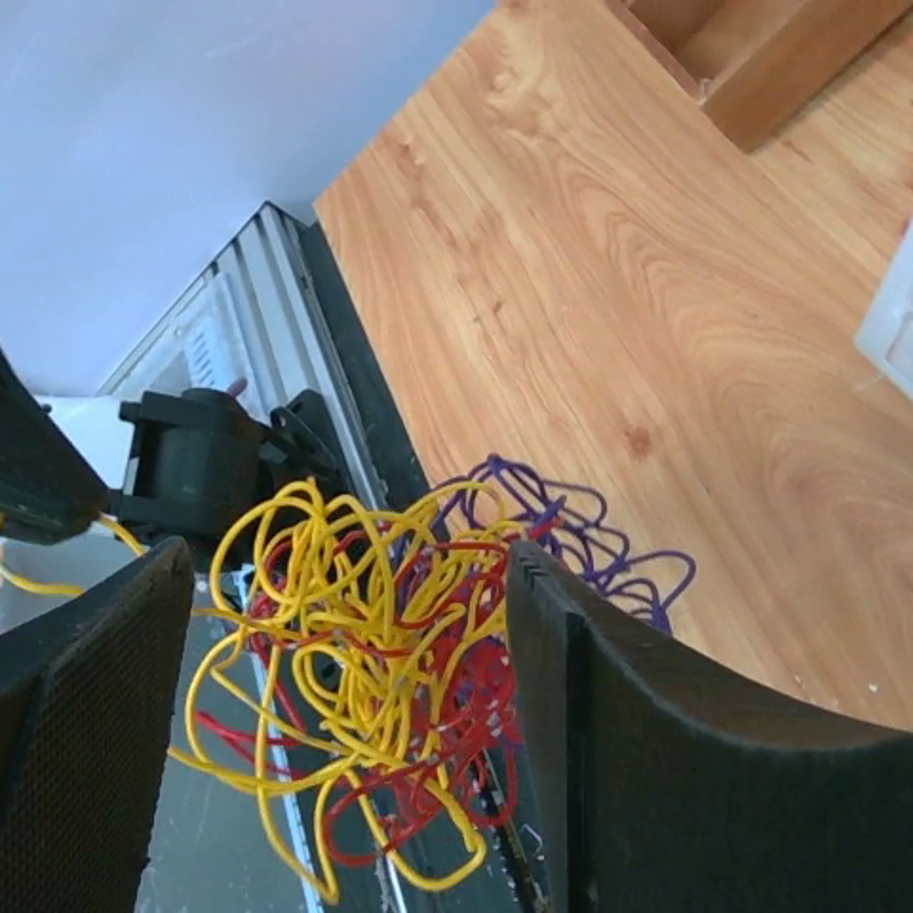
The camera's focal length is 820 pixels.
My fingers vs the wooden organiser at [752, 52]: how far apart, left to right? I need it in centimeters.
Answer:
right by 16.5cm
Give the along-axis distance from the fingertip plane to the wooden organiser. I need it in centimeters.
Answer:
roughly 28.1cm
